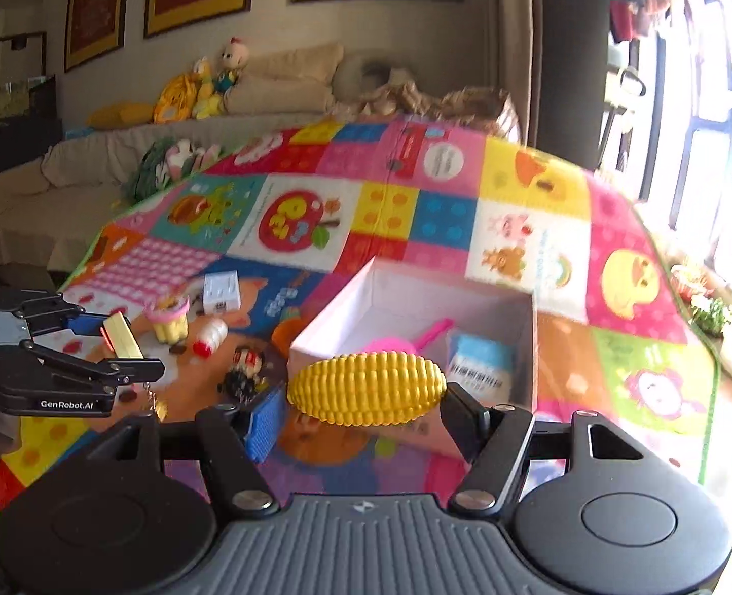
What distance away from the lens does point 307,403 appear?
0.12 m

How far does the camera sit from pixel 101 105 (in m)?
1.66

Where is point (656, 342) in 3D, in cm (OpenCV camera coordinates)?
(45.2, 6.9, 45.7)

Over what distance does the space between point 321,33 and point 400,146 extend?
1.03 m

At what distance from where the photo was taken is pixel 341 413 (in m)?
0.12

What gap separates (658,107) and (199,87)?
3.74 m

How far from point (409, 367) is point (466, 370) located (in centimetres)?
21.4

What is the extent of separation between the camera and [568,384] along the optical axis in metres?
0.36

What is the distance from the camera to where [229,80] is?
137.6 cm

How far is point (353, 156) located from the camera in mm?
679

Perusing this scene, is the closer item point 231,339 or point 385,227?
point 231,339

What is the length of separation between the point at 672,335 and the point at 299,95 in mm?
1367

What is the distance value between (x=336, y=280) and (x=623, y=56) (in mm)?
3427

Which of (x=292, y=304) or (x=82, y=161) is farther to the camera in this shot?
(x=82, y=161)

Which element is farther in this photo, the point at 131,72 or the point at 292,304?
the point at 131,72

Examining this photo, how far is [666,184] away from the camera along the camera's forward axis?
2519 millimetres

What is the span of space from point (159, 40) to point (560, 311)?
84.33 inches

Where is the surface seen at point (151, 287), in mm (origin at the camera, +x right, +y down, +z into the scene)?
(-327, -16, 510)

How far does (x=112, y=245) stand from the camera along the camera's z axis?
62.9 cm

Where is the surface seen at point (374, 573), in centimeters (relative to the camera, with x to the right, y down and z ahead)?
(0.1, 3.7, 4.1)

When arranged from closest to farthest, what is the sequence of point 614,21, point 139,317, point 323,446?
point 323,446 → point 139,317 → point 614,21

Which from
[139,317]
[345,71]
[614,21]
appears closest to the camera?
[139,317]

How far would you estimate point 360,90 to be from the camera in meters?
1.25
